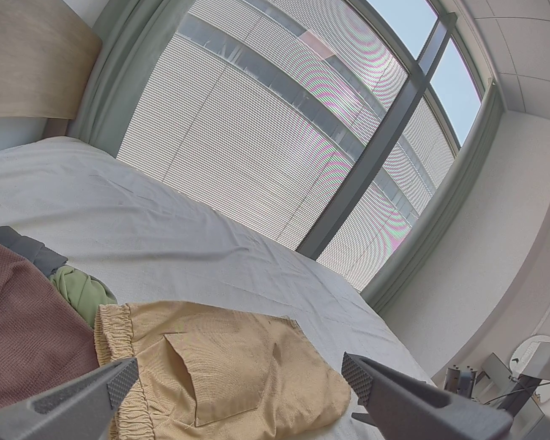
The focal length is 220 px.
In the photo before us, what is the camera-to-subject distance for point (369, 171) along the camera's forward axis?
4.781ft

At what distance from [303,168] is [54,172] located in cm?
125.2

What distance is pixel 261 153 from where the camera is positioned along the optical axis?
1248mm

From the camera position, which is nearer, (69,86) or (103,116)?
(69,86)

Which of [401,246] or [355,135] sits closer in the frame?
[355,135]

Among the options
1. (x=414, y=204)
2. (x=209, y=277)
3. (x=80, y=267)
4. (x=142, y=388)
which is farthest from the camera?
(x=414, y=204)

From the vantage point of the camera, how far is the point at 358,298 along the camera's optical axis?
1360 mm

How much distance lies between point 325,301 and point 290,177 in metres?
0.789

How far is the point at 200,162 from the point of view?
3.714 feet

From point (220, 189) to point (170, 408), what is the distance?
1.166 m

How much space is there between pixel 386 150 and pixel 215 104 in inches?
44.44

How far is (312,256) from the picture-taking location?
1530mm

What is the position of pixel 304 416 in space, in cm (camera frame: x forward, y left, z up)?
(23.9, -5.5, -27.5)

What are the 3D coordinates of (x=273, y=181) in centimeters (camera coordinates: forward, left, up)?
(133.7, 0.9, 23.4)

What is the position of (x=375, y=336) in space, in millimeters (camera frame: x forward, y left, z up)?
(868, -469, -500)

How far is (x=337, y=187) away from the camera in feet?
5.060

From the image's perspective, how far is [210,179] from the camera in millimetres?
1187

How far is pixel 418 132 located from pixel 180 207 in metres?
1.769

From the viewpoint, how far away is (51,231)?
26.4cm

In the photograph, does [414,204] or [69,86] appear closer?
[69,86]

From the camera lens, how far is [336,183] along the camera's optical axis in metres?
1.528

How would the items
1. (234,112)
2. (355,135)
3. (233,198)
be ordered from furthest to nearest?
(355,135) → (233,198) → (234,112)

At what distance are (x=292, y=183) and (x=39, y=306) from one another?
134.6 centimetres
